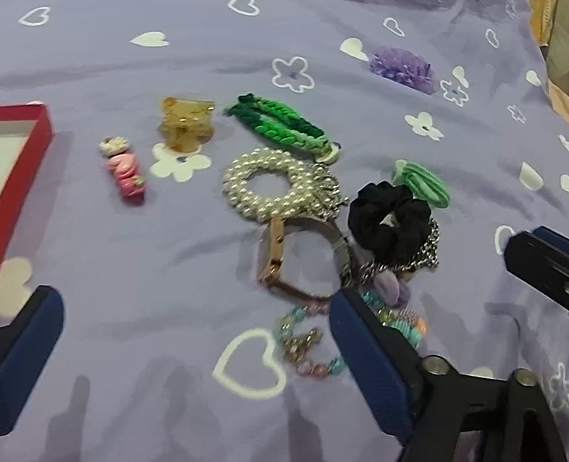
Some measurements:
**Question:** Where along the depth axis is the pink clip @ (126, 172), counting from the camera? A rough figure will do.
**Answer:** It's roughly 21 centimeters from the lens.

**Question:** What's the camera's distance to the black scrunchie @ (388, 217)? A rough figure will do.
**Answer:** Close to 23 centimeters.

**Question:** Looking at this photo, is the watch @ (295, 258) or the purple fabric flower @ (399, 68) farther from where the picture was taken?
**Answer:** The purple fabric flower is the farther one.

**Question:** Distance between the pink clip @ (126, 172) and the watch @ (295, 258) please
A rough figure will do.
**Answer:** Roughly 12 centimeters.

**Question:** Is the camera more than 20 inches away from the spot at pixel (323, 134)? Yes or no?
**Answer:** No.

